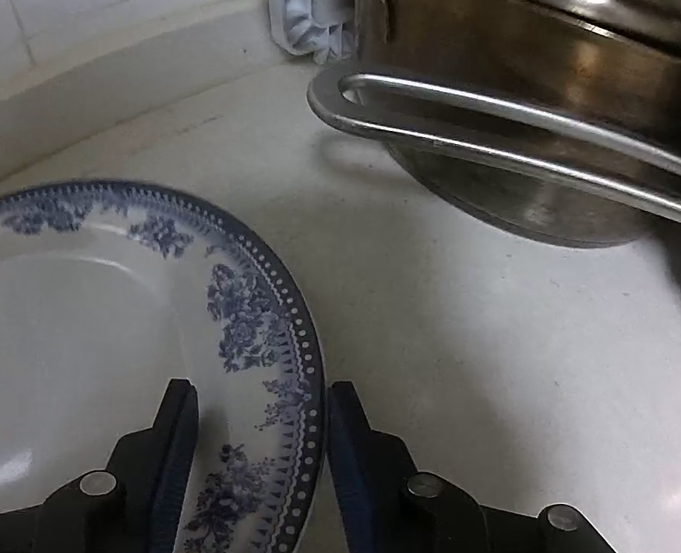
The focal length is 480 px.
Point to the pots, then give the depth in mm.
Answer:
(565, 103), 136 mm

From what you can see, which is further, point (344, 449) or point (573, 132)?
point (573, 132)

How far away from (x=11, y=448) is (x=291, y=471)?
0.312 ft

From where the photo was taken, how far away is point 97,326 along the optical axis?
0.15 m

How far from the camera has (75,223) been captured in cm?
17.0

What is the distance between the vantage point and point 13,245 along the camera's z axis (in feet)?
0.55

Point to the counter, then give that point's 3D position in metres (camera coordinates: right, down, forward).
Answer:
(448,353), at (0.037, 0.026, 0.158)

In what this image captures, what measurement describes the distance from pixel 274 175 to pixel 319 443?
0.424 feet

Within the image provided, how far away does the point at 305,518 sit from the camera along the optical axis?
0.10m

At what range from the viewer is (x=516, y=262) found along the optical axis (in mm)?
184

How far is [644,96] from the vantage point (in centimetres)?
12.5

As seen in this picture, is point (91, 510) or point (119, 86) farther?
point (119, 86)

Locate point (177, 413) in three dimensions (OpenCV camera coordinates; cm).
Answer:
(-3.5, 3.1, 9.8)

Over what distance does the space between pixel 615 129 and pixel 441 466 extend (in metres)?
0.12

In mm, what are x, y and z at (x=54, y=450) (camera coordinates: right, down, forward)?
(-86, 56, 123)

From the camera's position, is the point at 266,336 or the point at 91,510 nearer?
the point at 91,510

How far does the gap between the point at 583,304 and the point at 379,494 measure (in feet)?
0.43

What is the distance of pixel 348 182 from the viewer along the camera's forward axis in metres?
0.20

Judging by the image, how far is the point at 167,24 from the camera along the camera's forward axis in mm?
210
